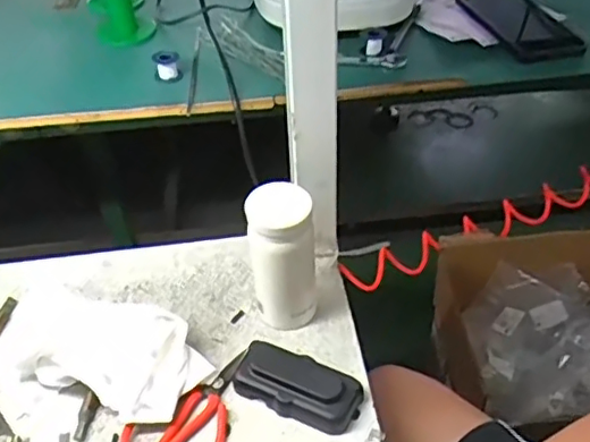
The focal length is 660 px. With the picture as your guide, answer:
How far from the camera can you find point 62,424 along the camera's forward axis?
0.55 meters

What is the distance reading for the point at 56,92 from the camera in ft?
2.29

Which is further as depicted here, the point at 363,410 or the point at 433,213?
the point at 433,213

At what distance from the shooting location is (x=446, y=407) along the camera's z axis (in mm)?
668

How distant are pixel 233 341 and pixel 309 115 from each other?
0.715 ft

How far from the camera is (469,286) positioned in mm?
1163

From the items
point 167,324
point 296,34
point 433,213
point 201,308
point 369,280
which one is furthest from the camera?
point 433,213

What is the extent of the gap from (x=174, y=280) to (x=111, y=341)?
115 mm

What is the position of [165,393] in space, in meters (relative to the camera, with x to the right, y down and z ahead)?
(-0.107, 0.142, 0.542)

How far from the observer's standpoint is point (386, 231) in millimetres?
1522

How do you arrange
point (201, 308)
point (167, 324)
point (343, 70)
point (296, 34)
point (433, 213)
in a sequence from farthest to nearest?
1. point (433, 213)
2. point (343, 70)
3. point (201, 308)
4. point (167, 324)
5. point (296, 34)

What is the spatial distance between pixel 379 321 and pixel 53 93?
0.79m

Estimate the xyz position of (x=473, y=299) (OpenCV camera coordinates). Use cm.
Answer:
(32.0, 14.1, 117.5)

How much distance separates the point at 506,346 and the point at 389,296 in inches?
9.02

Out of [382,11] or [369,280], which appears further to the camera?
[369,280]

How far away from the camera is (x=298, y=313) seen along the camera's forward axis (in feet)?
1.97

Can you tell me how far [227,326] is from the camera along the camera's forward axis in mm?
616

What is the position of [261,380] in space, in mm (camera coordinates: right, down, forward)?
(-28, 133, 549)

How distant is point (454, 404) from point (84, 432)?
14.29 inches

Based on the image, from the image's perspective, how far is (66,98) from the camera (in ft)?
2.27

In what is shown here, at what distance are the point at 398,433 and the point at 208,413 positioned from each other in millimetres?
202

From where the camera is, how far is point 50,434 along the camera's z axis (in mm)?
539

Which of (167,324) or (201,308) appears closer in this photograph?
(167,324)
